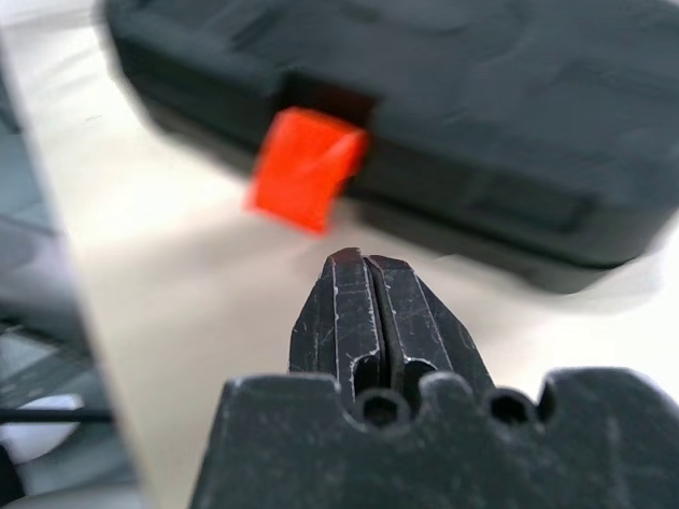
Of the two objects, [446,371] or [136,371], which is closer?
[446,371]

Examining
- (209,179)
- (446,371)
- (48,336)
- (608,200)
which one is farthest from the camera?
(48,336)

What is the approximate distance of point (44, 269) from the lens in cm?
35.1

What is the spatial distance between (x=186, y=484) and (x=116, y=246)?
0.336 ft

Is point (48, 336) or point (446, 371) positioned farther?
point (48, 336)

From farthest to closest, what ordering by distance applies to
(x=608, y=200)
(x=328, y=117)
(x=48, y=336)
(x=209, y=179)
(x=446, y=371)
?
(x=48, y=336) → (x=209, y=179) → (x=328, y=117) → (x=608, y=200) → (x=446, y=371)

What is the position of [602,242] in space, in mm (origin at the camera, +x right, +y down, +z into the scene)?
(84, -4, 137)

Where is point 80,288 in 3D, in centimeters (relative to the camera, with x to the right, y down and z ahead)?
(-10.7, 1.4, 17.4)

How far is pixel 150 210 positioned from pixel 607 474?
0.194 meters

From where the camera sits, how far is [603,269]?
14.6 centimetres

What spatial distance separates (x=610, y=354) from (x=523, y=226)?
0.059 m

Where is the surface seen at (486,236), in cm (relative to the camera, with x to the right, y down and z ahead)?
(5.2, -0.7, 15.1)

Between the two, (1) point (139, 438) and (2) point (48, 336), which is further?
(2) point (48, 336)

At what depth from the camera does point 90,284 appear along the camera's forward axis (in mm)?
175

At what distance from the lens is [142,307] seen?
170mm

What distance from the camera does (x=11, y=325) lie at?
0.340 metres

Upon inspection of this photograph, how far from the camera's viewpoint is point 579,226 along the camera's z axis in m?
0.135

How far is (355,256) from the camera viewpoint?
0.086m

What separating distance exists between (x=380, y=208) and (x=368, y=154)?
2.4cm

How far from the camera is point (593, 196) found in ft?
0.420

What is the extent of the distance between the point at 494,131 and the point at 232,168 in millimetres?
122

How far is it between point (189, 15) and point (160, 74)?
2.5cm

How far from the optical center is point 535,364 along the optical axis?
0.497 feet
